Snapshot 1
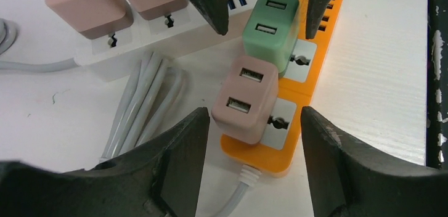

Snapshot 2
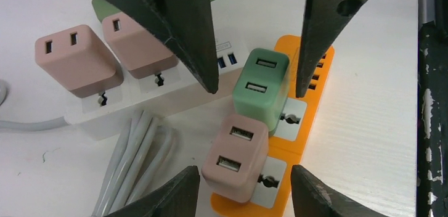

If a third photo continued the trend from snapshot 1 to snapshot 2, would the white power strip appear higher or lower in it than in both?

lower

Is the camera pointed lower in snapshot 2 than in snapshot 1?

no

